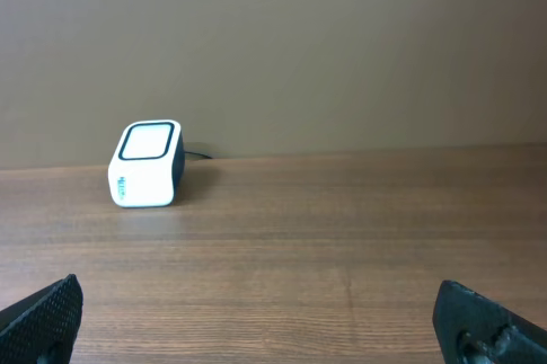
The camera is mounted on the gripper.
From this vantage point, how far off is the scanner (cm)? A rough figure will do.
50

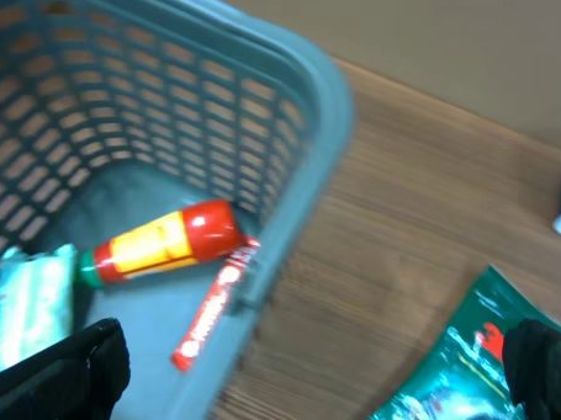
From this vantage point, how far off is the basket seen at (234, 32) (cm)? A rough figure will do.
27

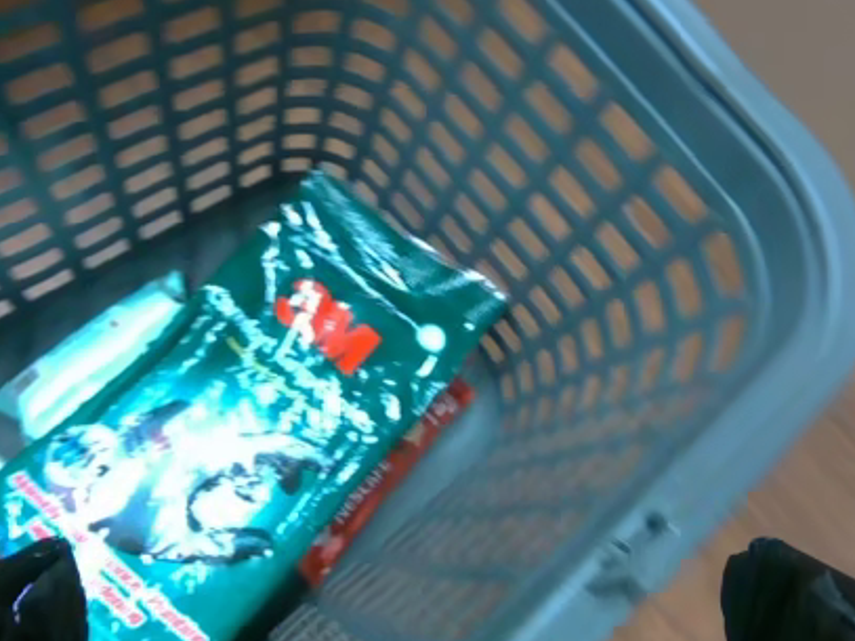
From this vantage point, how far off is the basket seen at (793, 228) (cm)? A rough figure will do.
25

